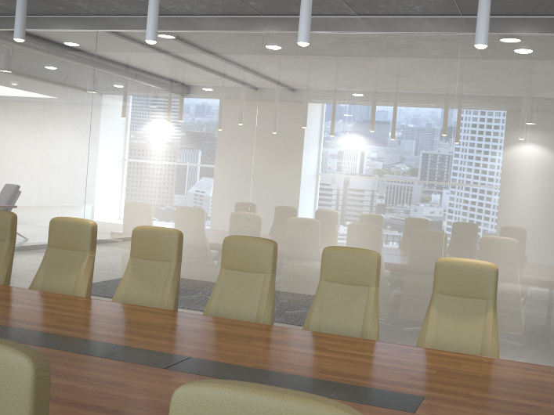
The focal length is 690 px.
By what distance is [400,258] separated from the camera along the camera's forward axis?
6585 millimetres

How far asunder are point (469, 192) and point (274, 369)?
348cm

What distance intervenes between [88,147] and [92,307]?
3.51m

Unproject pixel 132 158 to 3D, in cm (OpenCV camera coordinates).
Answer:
(-156, -53, 768)

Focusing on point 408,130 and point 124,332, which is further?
point 408,130

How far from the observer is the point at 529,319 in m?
6.15

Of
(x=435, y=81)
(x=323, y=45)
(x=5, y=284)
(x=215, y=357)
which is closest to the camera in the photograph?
(x=215, y=357)

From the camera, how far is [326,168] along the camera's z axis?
685 cm

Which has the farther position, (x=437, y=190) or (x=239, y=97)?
(x=239, y=97)

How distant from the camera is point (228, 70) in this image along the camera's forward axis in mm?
7246

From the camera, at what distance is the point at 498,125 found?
20.5ft

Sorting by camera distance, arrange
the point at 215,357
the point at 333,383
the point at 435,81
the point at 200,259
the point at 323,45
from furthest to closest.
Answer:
the point at 200,259
the point at 323,45
the point at 435,81
the point at 215,357
the point at 333,383

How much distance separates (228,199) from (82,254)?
1.89m

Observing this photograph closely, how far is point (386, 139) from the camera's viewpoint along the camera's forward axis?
663 cm

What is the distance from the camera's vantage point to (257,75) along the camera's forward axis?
712 centimetres

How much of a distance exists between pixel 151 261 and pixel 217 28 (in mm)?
2885

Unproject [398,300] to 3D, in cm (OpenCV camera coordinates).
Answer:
(116, 89, 659)

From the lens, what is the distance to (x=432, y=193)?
21.2ft

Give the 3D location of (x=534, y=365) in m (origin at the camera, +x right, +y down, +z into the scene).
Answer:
(1.49, 0.91, 3.93)

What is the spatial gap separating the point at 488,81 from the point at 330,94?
1.53m

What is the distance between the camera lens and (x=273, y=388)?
146 centimetres

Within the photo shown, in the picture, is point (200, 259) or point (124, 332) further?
point (200, 259)

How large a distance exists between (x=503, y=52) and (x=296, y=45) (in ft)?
6.64
